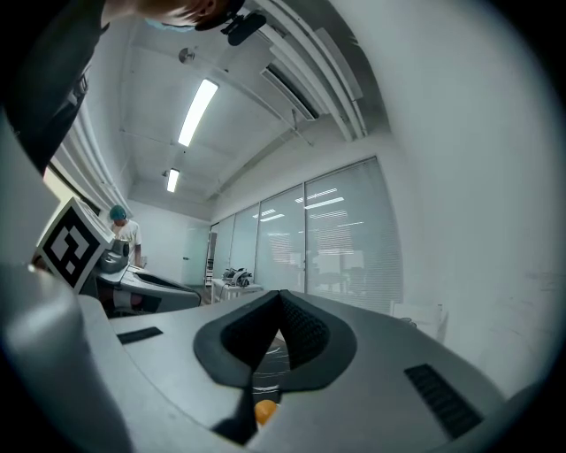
The camera is separated from the spot at (247, 143) by 2.5 m.
The image puts the spot at (388, 164) at a depth of 1.2 m.
In camera coordinates, the spot at (298, 121) has a depth of 1.9 m.
Relative to the camera, the spot at (169, 182) sits at a depth of 2.6 m.
The camera sees the spot at (220, 177) at a depth of 3.5 m.
distance from the spot at (247, 143) to the spot at (169, 182) is roughly 2.1 m
